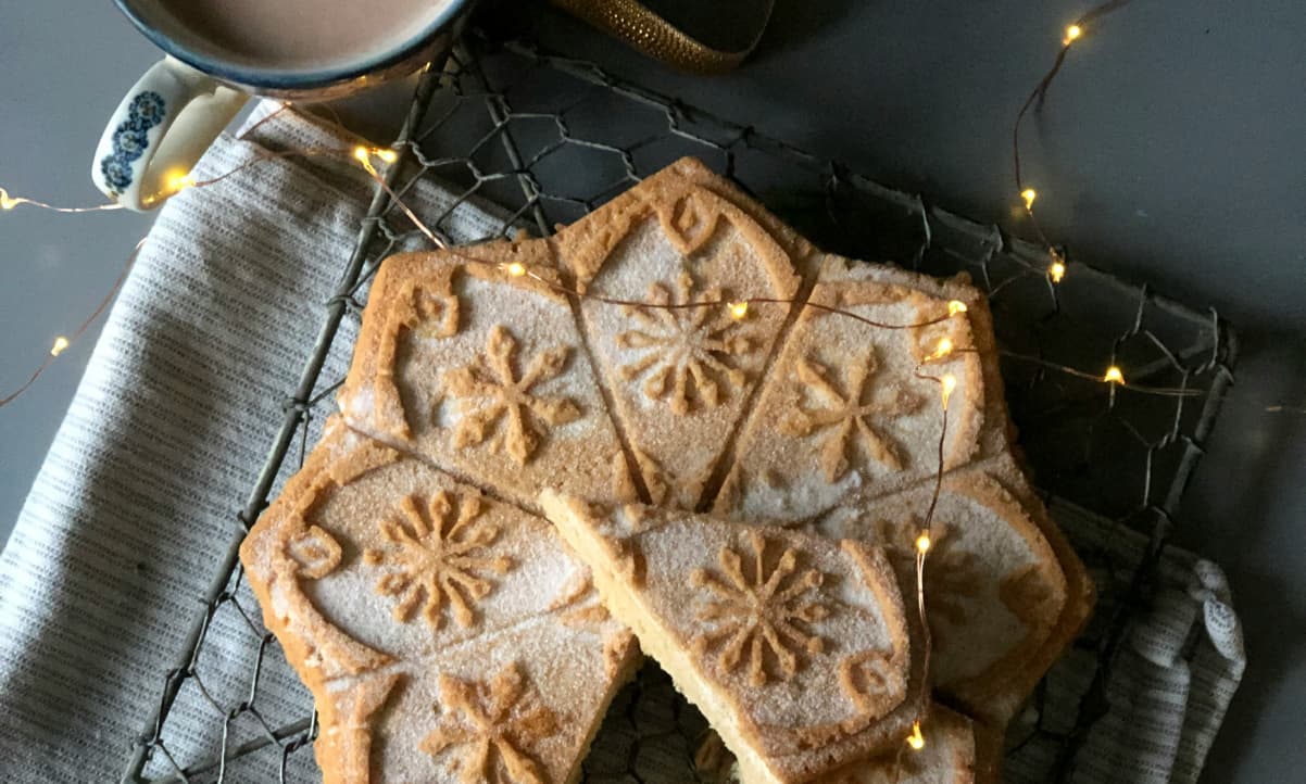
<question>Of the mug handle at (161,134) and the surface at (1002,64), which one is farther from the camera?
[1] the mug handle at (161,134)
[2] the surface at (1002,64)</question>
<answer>2</answer>
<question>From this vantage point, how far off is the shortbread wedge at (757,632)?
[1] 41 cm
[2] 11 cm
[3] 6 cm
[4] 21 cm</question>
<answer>1</answer>
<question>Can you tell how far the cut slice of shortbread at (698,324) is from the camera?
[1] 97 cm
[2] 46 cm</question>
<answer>2</answer>
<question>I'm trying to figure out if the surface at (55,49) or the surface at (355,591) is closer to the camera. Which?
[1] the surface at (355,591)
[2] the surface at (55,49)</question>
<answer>1</answer>
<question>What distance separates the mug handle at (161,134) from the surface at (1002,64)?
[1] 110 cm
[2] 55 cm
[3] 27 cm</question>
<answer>3</answer>
